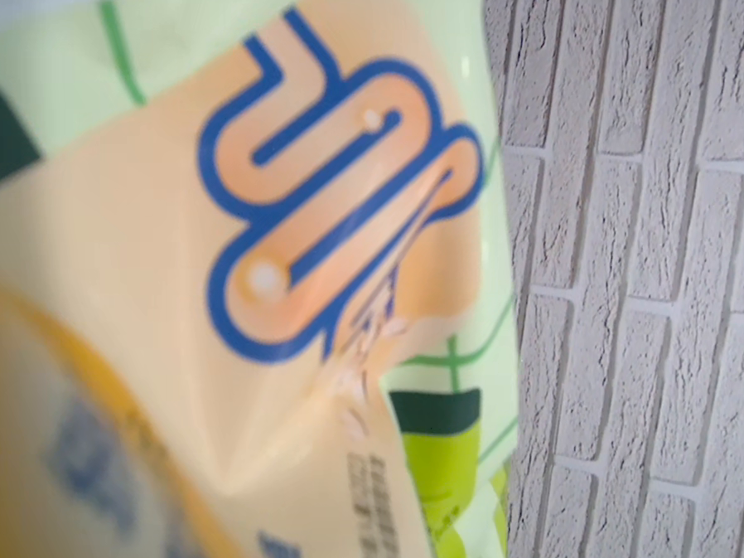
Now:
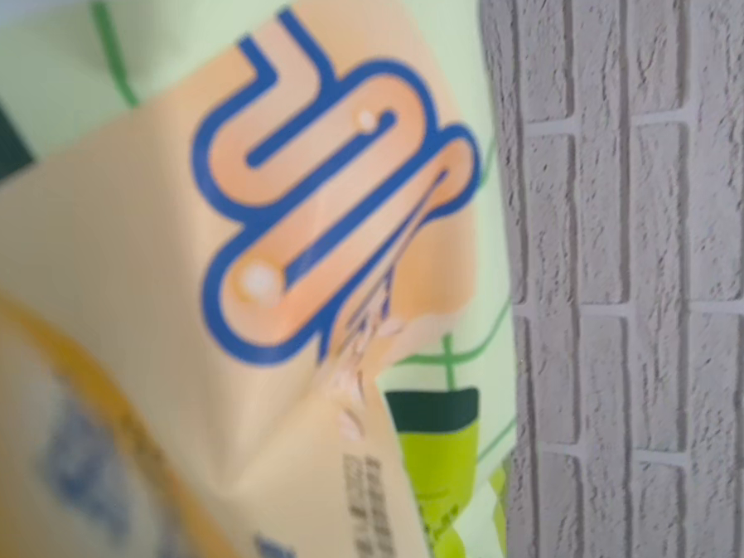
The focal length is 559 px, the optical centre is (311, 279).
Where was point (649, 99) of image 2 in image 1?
[554, 274]
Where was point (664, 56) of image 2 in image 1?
[571, 242]
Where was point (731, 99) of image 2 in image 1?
[617, 291]
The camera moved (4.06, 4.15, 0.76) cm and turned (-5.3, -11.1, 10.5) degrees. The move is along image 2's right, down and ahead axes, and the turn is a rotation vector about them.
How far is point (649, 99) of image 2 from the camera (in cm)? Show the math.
In image 1: (554, 274)
Lens distortion: small, but non-square pixels can throw off triangulation
Depth by eye ≈ 51.0 cm
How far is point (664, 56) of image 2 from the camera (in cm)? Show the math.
In image 1: (571, 242)
Lens distortion: small, but non-square pixels can throw off triangulation
Depth by eye ≈ 49.8 cm
